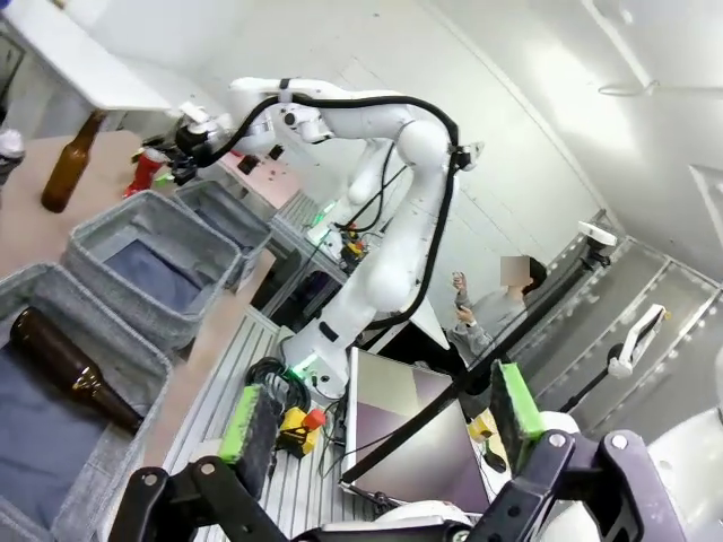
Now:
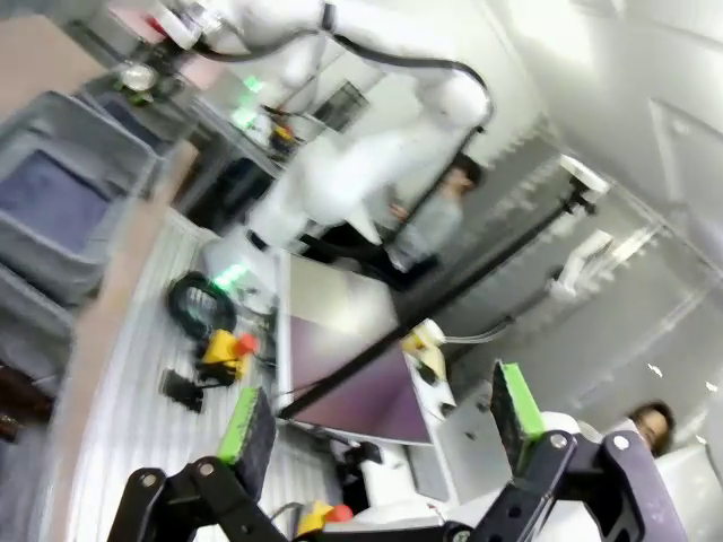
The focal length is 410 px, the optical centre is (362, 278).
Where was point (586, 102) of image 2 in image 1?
[636, 185]
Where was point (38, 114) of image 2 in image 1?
[137, 210]
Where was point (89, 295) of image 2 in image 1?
[181, 353]
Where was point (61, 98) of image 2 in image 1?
[157, 199]
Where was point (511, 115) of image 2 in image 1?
[569, 212]
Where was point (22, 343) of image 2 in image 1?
[122, 376]
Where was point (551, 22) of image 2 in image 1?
[590, 111]
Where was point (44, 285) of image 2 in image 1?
[146, 336]
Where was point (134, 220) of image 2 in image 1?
[220, 306]
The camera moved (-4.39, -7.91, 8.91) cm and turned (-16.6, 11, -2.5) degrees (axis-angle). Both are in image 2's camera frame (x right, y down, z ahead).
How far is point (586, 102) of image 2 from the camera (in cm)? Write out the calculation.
Match in image 1: (636, 185)
Lens distortion: too large to triangulate
Depth by eye ≈ 247.6 cm
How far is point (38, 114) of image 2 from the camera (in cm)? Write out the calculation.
Match in image 1: (137, 210)
Lens distortion: too large to triangulate
Depth by eye ≈ 43.6 cm
